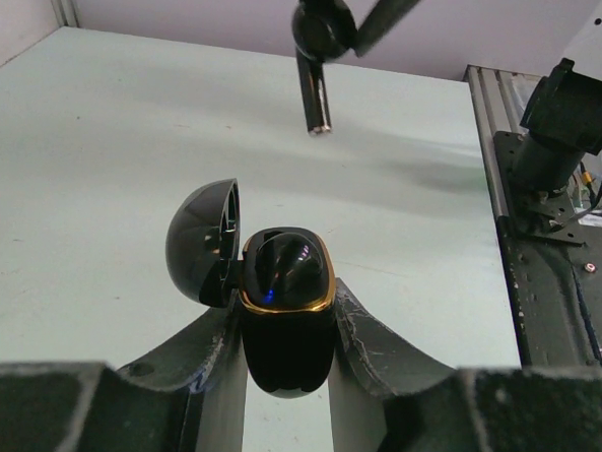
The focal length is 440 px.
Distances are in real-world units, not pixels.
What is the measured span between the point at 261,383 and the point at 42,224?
41.2 centimetres

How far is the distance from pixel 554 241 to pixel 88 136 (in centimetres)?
54.7

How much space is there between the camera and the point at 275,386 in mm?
100

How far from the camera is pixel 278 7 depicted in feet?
2.40

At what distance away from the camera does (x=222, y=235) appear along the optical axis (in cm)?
10.0

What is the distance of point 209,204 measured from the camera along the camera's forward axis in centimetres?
10.5

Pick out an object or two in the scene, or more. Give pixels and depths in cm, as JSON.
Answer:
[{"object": "black earbud", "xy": [315, 84], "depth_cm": 10.3}, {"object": "bench", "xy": [16, 191], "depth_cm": 46.0}]

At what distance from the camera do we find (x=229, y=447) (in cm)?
8.7

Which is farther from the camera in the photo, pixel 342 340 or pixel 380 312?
pixel 380 312

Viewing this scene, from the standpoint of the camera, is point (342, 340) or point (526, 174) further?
point (526, 174)

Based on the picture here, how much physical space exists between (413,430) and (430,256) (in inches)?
16.00

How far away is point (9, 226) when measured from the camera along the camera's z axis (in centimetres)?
42.3

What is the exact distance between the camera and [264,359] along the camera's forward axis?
0.10 meters

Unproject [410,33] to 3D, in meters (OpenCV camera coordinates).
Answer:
(0.182, -0.320, 0.727)

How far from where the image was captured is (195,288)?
0.306ft

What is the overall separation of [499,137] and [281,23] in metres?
0.41

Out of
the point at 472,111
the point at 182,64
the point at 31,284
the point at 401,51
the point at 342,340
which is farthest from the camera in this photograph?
the point at 401,51

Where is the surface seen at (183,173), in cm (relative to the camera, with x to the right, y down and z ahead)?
(-13.5, -6.0, 49.9)
